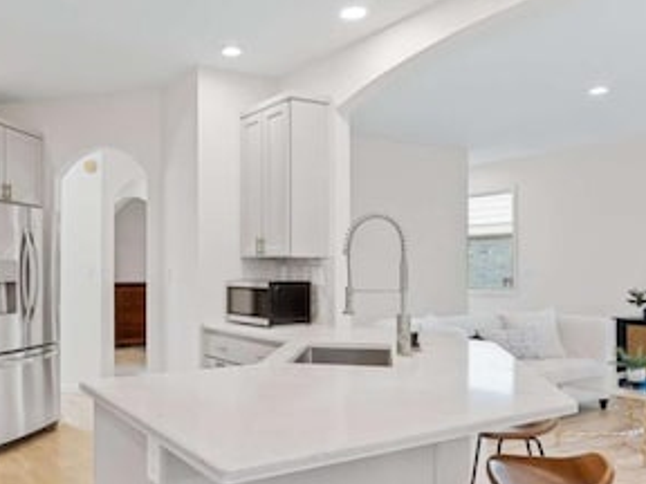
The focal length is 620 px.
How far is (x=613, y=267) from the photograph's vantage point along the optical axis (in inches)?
305

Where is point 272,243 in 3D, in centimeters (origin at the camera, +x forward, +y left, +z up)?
(425, 37, -1)

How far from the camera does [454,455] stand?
2665 mm

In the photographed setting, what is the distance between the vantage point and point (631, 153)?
761cm

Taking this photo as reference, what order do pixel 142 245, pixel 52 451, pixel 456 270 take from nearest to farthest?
pixel 52 451 → pixel 456 270 → pixel 142 245

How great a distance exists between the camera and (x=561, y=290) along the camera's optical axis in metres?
8.19

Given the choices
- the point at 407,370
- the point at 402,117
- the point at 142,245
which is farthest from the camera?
the point at 142,245

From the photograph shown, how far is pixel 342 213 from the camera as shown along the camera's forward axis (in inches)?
170

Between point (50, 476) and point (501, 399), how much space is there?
3000 millimetres

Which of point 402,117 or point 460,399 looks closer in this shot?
point 460,399

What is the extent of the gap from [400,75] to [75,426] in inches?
141

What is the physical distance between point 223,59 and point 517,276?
18.8 feet

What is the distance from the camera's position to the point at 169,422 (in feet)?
4.66

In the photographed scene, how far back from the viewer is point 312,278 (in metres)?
4.48

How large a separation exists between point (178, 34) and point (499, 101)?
316cm

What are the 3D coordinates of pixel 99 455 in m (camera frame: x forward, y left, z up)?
(1.84, 0.71, -0.68)

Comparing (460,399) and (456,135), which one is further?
(456,135)

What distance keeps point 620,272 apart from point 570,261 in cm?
58

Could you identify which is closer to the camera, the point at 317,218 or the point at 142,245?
the point at 317,218

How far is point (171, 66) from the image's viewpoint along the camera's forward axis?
14.1ft

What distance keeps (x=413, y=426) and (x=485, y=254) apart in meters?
7.92

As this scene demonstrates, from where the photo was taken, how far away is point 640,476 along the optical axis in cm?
427

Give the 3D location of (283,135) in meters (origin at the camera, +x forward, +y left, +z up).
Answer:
(4.17, 0.29, 0.71)
